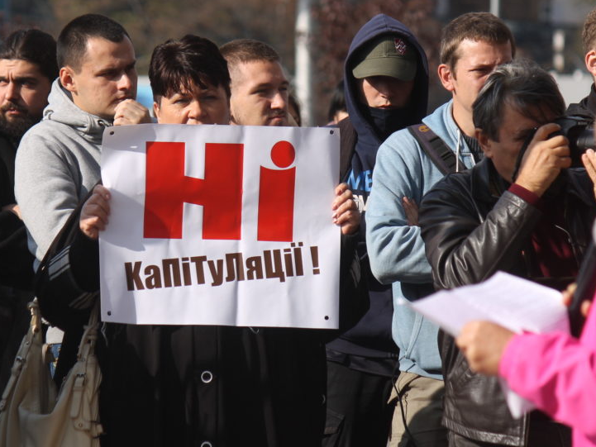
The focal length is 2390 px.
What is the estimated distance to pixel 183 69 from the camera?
8213 millimetres

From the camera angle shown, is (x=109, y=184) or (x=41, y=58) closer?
(x=109, y=184)

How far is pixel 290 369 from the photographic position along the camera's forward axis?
8.00 m

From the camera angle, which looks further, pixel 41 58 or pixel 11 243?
pixel 41 58

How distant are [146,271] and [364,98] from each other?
2835 millimetres

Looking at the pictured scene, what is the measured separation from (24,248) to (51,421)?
7.00ft

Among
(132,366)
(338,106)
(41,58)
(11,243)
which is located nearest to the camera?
(132,366)

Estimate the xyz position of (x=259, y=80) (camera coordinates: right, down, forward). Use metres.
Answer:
(-0.17, -0.63, 10.47)

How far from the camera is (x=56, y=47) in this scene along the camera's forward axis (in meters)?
11.0

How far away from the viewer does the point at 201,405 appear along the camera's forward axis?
7.76m

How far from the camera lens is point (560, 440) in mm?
6925

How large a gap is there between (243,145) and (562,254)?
56.0 inches

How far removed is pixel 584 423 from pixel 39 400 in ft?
10.4

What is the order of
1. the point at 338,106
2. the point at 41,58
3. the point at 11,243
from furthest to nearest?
1. the point at 338,106
2. the point at 41,58
3. the point at 11,243

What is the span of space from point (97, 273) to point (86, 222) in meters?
0.26

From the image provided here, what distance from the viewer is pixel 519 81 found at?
23.6ft

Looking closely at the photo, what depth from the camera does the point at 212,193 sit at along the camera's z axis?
7927 millimetres

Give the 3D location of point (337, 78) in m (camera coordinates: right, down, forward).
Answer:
(0.57, -2.08, 34.41)

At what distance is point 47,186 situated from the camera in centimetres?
851

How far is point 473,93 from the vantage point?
30.3 ft

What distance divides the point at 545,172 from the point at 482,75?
293 centimetres

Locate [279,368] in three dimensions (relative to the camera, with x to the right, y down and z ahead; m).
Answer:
(-0.06, 0.48, 7.97)
